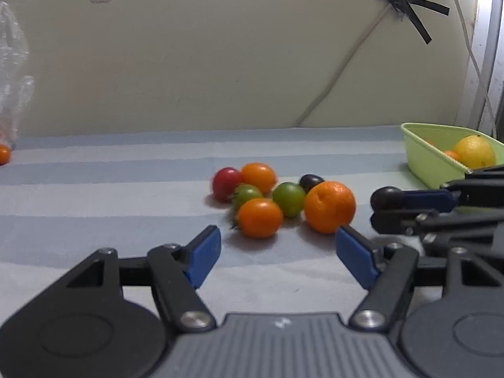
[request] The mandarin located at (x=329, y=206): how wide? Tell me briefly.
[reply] Measured across, the mandarin located at (x=329, y=206) comes to 0.041 m.
